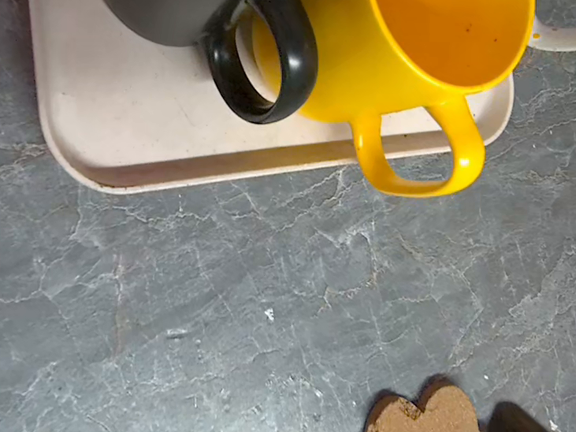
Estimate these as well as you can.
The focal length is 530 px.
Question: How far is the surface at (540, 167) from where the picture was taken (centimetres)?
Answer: 36.4 centimetres.

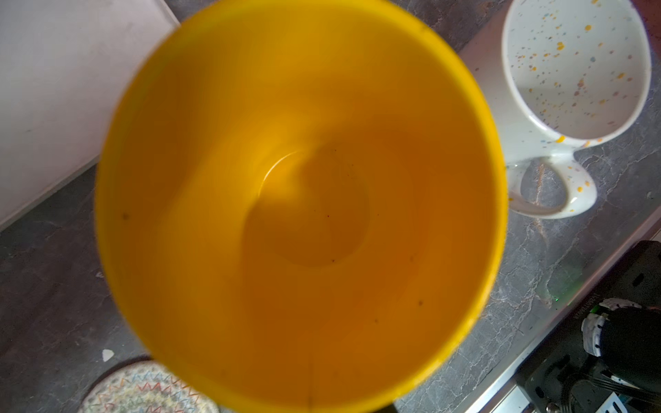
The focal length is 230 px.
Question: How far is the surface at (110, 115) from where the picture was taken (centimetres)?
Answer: 19.2 centimetres.

